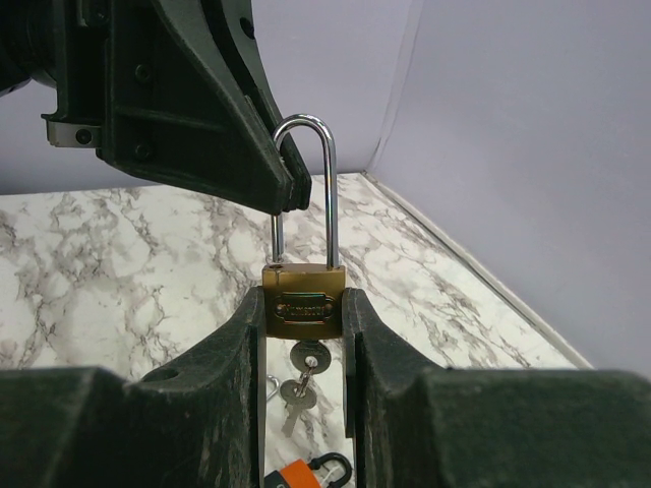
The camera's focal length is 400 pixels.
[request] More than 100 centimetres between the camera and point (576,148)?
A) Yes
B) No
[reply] B
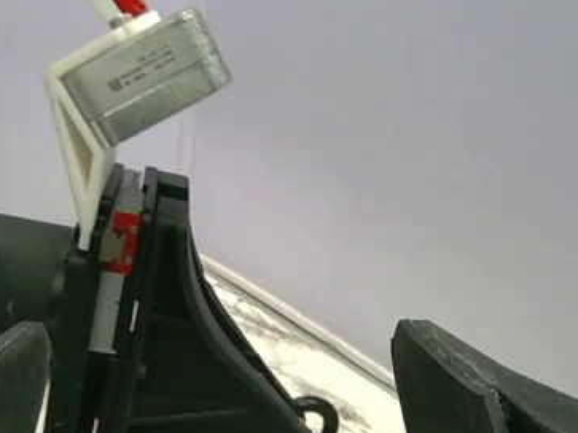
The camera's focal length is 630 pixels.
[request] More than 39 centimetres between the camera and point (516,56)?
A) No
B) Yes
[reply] B
